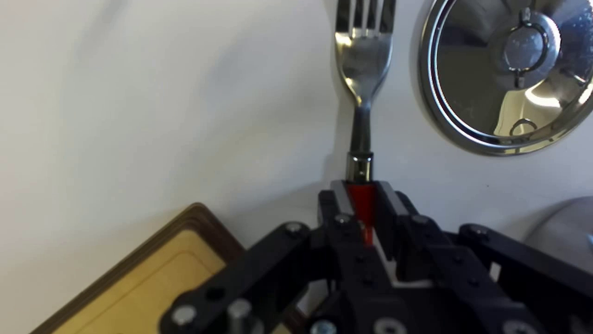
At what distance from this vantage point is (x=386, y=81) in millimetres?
165

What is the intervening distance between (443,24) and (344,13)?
46mm

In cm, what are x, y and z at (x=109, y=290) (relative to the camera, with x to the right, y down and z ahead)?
(-7.9, 5.2, 14.3)

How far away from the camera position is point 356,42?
6.02 inches

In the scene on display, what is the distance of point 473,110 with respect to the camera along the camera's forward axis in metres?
0.167

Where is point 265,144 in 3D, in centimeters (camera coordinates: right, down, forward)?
(-1.6, -1.1, 16.8)

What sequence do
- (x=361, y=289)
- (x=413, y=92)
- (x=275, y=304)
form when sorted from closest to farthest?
(x=361, y=289) < (x=275, y=304) < (x=413, y=92)

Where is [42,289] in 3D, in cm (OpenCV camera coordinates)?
(-13.1, 6.3, 17.5)

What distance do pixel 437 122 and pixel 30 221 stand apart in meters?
0.207

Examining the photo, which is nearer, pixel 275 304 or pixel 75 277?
pixel 275 304

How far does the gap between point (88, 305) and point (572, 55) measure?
249mm

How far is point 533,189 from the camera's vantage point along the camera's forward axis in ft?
0.602

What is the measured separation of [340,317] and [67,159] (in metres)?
0.148

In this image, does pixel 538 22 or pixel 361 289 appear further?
pixel 538 22

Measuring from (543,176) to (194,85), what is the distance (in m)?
0.187

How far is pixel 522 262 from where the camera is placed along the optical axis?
105 mm

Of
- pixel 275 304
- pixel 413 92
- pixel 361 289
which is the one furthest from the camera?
pixel 413 92

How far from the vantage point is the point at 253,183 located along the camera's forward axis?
17.2 cm

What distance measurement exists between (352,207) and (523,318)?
2.92 inches

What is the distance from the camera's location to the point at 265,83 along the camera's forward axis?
0.161m

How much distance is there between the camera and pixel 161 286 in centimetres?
14.6

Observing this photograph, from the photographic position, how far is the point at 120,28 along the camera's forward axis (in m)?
0.151

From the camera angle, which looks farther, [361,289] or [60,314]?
[60,314]
